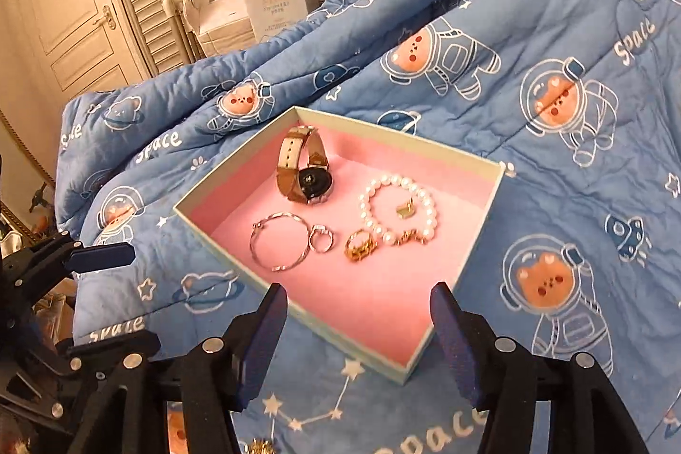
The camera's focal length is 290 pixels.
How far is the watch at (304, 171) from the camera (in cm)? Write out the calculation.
Physical span ≈ 6.1 cm
Opposite edges: (304, 126), (304, 203)
Span in the image = 203 - 126 = 77 px
Distance from the camera = focal length · physical span / span in the image = 290 · 6.1 / 77 = 23.0 cm
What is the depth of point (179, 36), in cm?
89.6
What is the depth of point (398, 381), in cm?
13.8
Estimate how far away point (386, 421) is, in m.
0.132
